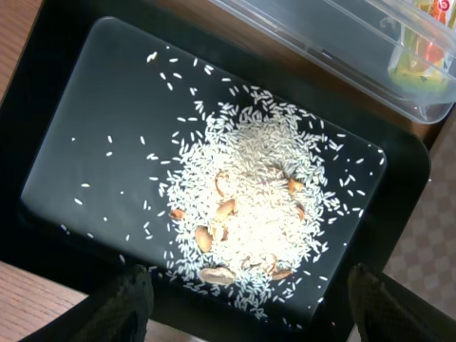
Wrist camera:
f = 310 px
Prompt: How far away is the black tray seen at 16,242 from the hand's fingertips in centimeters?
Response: 19.9cm

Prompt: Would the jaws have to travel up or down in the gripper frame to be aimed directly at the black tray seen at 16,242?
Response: down

